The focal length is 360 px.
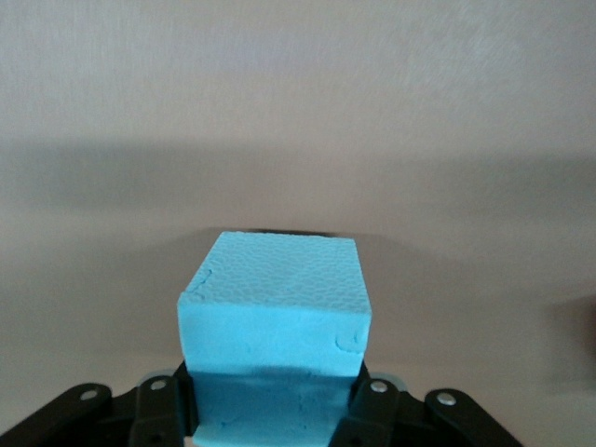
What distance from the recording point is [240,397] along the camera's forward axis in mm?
119

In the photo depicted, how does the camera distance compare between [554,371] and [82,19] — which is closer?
[82,19]

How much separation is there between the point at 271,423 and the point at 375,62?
0.15 metres

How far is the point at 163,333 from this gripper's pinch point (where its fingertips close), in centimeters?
7.5

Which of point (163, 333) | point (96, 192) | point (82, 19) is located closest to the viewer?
point (82, 19)

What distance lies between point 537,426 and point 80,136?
29.6 cm

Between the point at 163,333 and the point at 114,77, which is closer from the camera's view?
the point at 114,77

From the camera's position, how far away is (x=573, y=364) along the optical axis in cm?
20.0

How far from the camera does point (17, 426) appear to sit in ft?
0.31

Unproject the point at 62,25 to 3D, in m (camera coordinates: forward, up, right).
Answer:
(0.151, 0.085, -0.100)

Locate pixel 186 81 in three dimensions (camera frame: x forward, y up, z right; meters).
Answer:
(0.157, 0.064, -0.050)

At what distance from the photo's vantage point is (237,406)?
0.12 metres

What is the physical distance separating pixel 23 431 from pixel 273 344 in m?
0.07

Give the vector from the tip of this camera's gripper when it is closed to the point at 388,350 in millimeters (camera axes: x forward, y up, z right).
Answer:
(35, -6, 59)

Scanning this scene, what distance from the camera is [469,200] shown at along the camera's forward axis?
17.2cm

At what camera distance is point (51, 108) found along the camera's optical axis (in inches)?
6.37

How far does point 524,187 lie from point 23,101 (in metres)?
0.23

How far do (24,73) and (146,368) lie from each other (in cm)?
16.1

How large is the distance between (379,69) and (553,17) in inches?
2.83

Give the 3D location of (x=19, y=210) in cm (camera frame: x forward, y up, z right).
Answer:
(17.8, 0.8, -14.0)

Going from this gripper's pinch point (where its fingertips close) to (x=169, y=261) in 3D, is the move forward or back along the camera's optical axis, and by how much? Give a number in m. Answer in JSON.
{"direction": "forward", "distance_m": 0.021}

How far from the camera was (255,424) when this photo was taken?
123 mm

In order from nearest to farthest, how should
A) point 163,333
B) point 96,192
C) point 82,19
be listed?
point 82,19, point 96,192, point 163,333

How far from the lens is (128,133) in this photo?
165 mm

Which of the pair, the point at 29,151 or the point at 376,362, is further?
the point at 376,362

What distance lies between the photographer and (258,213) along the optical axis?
0.17 m

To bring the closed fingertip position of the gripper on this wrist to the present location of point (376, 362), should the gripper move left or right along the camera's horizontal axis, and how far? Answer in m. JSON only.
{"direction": "right", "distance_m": 0.053}
